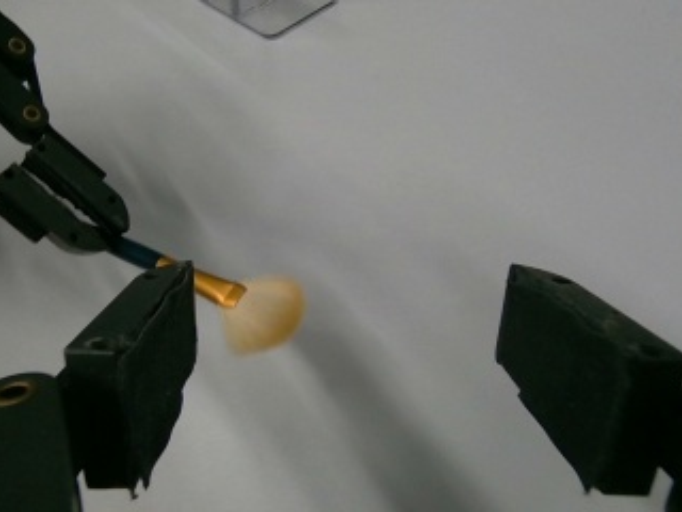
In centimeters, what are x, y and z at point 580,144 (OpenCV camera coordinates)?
(10.5, -4.9, 21.3)

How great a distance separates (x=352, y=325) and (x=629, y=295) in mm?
98

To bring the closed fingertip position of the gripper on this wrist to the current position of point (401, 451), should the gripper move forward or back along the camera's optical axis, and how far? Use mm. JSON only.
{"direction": "forward", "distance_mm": 37}

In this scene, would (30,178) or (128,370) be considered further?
(30,178)

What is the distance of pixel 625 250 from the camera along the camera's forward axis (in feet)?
0.593

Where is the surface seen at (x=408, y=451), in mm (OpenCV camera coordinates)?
(21, 62, 149)

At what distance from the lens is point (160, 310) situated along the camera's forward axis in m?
0.074

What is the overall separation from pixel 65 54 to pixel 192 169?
19.3 centimetres

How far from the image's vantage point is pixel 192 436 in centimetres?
16.0

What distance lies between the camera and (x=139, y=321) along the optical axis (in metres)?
0.069

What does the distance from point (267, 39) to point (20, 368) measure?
236mm

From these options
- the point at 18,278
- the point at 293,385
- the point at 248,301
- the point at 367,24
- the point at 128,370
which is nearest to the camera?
the point at 128,370

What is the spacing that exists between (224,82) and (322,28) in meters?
0.073

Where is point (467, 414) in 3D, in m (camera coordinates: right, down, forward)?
(0.041, 0.051, 0.154)

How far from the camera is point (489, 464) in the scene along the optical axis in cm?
14.5

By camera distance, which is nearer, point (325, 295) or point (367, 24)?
point (325, 295)

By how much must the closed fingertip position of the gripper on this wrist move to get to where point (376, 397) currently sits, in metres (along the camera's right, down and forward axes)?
(0.013, 0.042, 0.047)

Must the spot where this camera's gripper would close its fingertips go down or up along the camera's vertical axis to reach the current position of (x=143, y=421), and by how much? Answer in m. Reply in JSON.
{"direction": "down", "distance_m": 0.019}

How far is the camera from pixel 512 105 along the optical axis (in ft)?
0.763

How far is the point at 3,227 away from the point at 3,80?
0.414 ft

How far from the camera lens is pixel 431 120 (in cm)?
23.4

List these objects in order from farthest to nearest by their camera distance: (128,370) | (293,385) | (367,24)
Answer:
(367,24) → (293,385) → (128,370)

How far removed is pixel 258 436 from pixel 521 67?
0.220m

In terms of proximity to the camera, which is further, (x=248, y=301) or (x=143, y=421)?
(x=248, y=301)

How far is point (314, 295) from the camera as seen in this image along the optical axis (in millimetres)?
186

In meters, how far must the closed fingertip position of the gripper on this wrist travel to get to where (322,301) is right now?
0.072

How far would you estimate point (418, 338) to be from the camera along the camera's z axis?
0.171 metres
